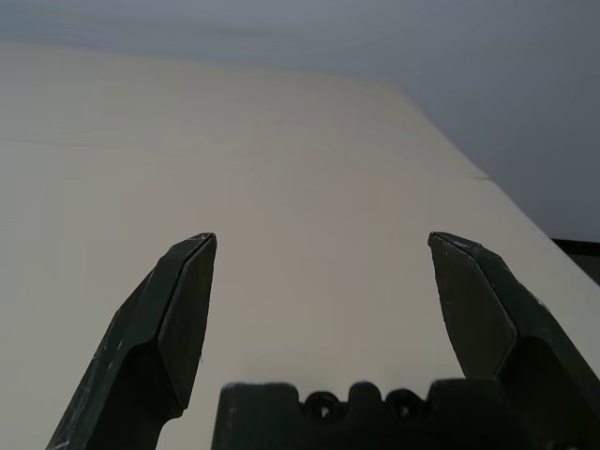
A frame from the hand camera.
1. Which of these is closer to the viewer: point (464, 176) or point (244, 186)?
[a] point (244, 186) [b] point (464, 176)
a
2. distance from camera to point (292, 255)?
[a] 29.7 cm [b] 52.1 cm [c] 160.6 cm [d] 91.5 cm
a
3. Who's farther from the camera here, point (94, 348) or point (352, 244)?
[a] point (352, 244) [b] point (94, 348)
a
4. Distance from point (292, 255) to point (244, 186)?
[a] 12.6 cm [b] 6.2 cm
a
